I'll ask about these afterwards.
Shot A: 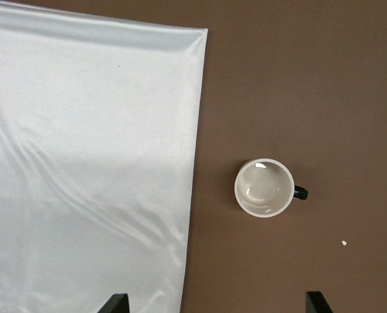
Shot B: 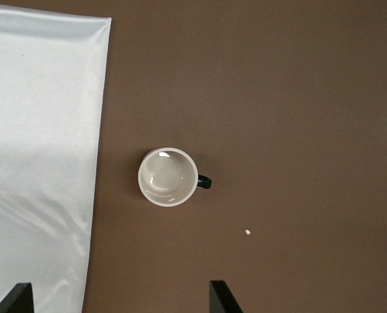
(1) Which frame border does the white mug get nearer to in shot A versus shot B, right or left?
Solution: Right.
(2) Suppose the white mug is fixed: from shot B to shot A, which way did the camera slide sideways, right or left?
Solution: Left.
